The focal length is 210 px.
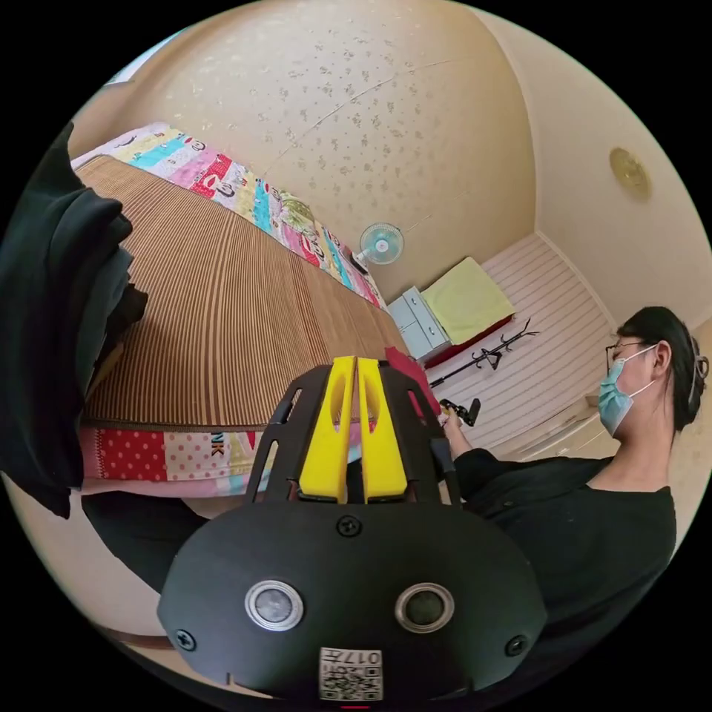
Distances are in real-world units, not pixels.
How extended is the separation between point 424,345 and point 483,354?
100.0 centimetres

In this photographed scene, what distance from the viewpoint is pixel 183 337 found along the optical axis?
41.5 centimetres

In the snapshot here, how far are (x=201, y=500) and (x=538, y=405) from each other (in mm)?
3937

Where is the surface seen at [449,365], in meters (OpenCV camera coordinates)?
(1.547, 0.026, 3.398)

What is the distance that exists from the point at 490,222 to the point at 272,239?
131.19 inches

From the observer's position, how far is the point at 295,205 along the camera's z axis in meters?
1.483

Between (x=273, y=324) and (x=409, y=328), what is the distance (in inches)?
112.67

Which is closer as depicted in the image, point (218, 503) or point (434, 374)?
point (218, 503)

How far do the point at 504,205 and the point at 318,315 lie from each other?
3523 mm

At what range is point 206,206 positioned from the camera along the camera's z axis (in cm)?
66.2

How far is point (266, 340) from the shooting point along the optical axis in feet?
2.202

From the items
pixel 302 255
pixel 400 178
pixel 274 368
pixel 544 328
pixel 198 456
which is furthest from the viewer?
pixel 544 328

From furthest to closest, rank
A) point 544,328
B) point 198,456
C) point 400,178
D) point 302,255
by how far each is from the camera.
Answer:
1. point 544,328
2. point 400,178
3. point 302,255
4. point 198,456

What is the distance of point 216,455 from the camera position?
1.240 feet

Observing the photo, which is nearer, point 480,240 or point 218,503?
point 218,503

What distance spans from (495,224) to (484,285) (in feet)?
3.605

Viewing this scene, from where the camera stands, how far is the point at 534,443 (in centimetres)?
244.7

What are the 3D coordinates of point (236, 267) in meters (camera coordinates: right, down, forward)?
(-0.485, -0.379, 0.690)

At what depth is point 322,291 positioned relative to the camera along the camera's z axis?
4.063 ft

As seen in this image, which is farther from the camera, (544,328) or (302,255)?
(544,328)

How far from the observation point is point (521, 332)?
2751mm

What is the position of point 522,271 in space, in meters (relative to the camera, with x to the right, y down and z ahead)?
(2.903, -1.634, 2.849)

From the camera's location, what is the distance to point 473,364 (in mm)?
3155
